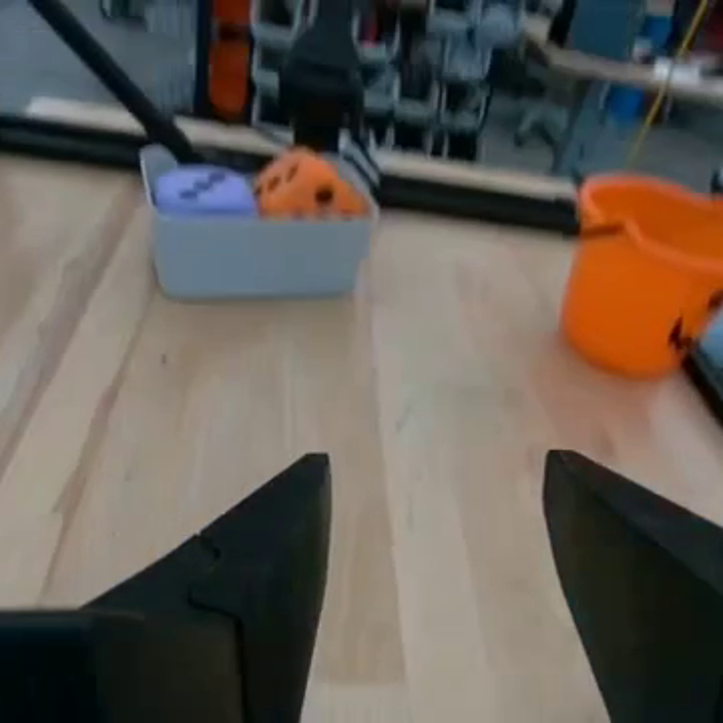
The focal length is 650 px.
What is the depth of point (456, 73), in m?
2.173
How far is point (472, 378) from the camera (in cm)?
54.5
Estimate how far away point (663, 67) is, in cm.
222.0
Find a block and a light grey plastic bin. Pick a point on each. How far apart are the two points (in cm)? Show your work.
Block: pixel (197, 189), depth ≈ 53.6 cm
Light grey plastic bin: pixel (229, 258), depth ≈ 53.7 cm
Offset across the image ≈ 6.2 cm
Depth offset = 53.7 − 53.6 = 0.1 cm
Distance = √(offset across the image² + depth offset²) = √(6.2² + 0.1²) = 6.2 cm
